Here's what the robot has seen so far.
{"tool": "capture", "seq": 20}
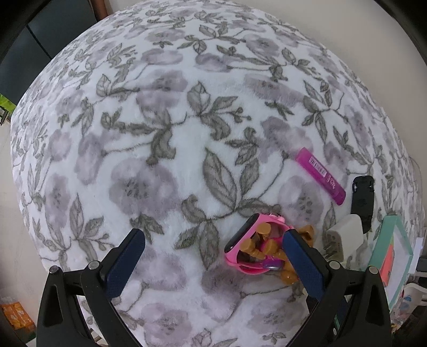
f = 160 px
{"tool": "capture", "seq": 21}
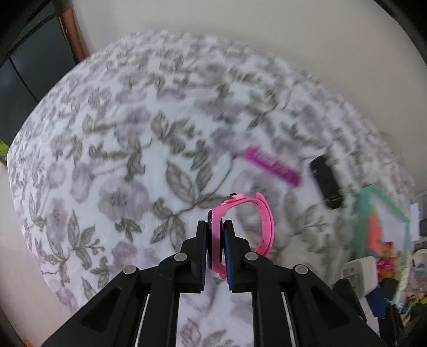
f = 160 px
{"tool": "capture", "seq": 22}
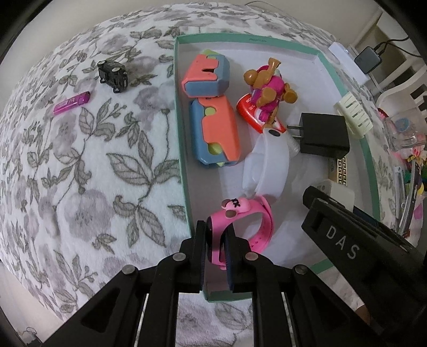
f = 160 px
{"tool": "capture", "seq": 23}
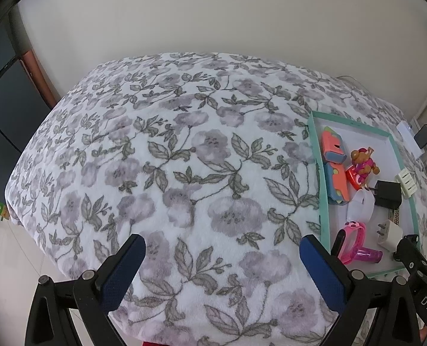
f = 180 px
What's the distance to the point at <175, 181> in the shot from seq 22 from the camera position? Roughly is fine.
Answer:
around 15 centimeters
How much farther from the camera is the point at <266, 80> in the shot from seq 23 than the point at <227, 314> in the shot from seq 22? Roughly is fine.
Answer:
27 centimeters
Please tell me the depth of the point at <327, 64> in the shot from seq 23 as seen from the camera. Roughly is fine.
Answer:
around 42 centimeters
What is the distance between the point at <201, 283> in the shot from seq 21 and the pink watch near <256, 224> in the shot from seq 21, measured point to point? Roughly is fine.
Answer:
around 13 centimeters
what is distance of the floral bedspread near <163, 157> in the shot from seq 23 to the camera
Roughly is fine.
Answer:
around 30 centimeters
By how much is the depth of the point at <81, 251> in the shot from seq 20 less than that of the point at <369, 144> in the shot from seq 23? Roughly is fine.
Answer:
15 centimeters
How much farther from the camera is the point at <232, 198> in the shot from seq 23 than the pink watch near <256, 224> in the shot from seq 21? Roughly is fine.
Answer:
8 centimeters
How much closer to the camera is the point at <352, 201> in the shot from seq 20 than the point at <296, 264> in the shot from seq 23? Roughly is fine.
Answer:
5 centimeters
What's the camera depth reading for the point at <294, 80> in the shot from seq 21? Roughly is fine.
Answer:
around 28 centimeters
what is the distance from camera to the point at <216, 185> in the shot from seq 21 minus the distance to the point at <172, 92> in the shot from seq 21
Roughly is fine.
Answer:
around -5 centimeters
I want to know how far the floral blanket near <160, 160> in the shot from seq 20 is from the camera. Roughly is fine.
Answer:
around 15 centimeters
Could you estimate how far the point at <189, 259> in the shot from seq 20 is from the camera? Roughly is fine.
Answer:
around 14 centimeters
